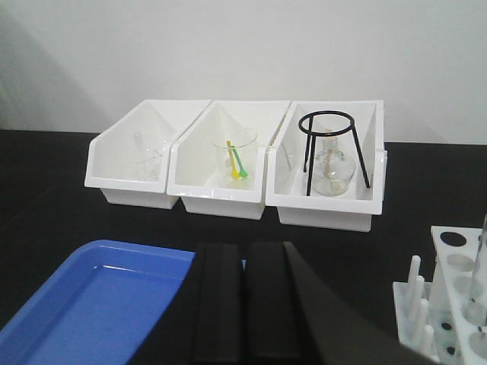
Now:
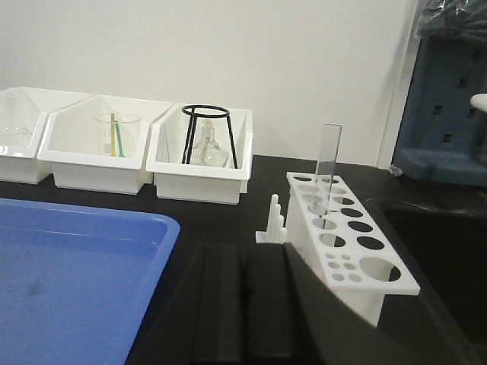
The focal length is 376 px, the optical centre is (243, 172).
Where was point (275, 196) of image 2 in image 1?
[417, 259]
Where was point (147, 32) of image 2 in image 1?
[256, 24]
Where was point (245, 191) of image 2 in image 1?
[378, 210]
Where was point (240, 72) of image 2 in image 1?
[367, 52]
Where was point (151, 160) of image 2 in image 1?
[270, 193]
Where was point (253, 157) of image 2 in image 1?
[387, 148]
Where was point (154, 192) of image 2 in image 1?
[276, 216]
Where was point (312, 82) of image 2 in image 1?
[465, 52]
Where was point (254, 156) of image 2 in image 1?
[388, 145]
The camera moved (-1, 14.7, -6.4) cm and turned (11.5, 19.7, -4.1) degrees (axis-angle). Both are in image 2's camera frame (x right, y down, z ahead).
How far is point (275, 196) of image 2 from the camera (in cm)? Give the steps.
In image 1: (417, 259)
Lens distortion: small
With the camera's turn undone = (417, 259) rotated by (-11.5, -19.7, 4.1) degrees = (274, 340)
Disparity in y = 340 - 196 = 144 px
Pixels from centre = 340 - 172 = 168 px
Depth = (focal length * move down - pixels from centre * move ahead) / disparity = (376 * 14.7 - 168 * (-6.4)) / 144 = (5527.2 - (-1075.2)) / 144 = 6602.4 / 144 = 45.8 cm
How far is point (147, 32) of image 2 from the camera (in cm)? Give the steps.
In image 1: (256, 24)
Lens distortion: small
With the camera's turn undone = (256, 24) rotated by (-11.5, -19.7, 4.1) degrees = (134, 99)
Disparity in y = 99 - 32 = 67 px
Pixels from centre = 99 - 172 = -73 px
Depth = (focal length * move down - pixels from centre * move ahead) / disparity = (376 * 14.7 - (-73) * (-6.4)) / 67 = (5527.2 - 467.2) / 67 = 5060 / 67 = 75.5 cm
